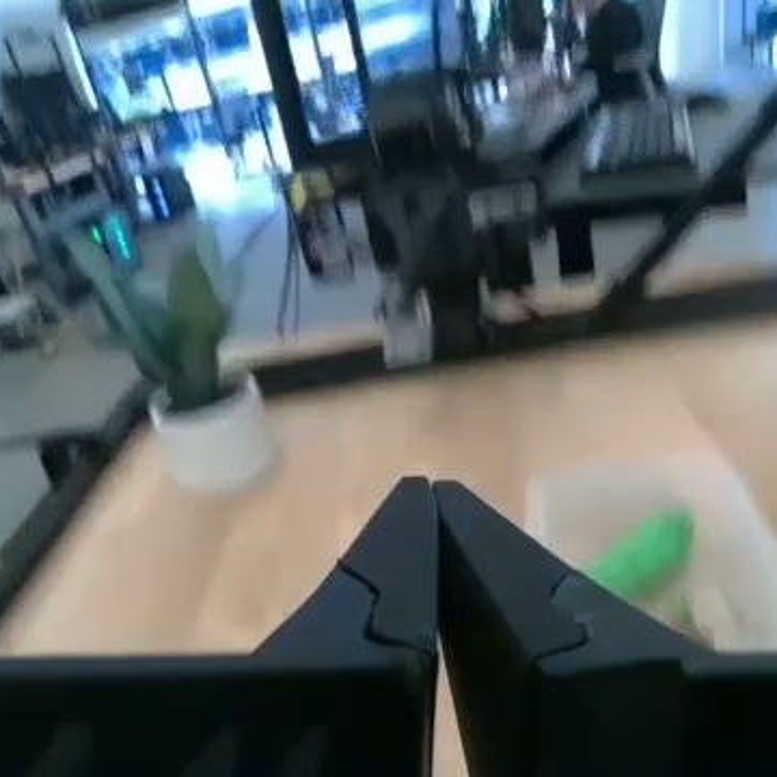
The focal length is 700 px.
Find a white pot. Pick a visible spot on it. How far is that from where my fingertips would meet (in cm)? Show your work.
Where the fingertips would meet: pixel (439, 517), depth ≈ 11.0 cm
White pot: pixel (212, 439), depth ≈ 58.0 cm
Ahead = object depth − fingertip depth = 58.0 − 11.0 = 47.0 cm
Right of the fingertips ≈ -14.4 cm
Down from the fingertips ≈ 1.7 cm
Distance = √(ahead² + right² + down²) = √(47.0² + (-14.4)² + 1.7²) = 49.2 cm
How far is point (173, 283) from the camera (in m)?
0.52
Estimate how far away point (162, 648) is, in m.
0.45
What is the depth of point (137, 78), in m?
4.40
